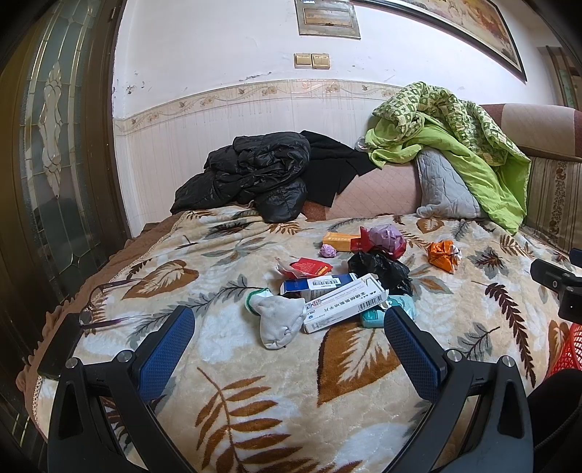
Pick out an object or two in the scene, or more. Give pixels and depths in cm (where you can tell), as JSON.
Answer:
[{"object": "white sock", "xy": [280, 320], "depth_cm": 23.5}, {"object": "orange box", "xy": [337, 240], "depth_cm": 49.4}, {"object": "white medicine box", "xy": [344, 303], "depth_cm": 27.0}, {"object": "dark phone", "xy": [58, 346]}, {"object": "green quilt", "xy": [455, 135], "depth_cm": 68.4}, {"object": "grey pillow", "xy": [447, 193], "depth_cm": 61.7}]

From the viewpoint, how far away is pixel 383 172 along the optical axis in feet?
2.52

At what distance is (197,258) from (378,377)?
0.43 m

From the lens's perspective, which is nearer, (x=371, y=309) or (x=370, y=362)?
(x=370, y=362)

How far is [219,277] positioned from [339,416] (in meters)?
0.32

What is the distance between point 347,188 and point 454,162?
1.500 feet

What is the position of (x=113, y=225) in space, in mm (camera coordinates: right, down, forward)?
(-855, -82, 833)

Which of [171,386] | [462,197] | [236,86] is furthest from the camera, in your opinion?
[236,86]

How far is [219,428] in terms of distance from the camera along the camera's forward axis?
142 millimetres

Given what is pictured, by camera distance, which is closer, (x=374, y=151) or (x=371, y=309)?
(x=371, y=309)

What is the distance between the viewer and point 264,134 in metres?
0.93

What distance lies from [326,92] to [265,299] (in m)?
1.01

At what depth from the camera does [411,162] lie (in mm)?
792

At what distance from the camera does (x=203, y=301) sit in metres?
0.34

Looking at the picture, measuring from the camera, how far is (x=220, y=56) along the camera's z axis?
2.489 feet

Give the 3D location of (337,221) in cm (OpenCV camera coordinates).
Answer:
(15.3, -7.0, 71.1)

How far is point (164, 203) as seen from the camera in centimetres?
100.6

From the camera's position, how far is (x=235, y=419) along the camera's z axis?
0.15 metres
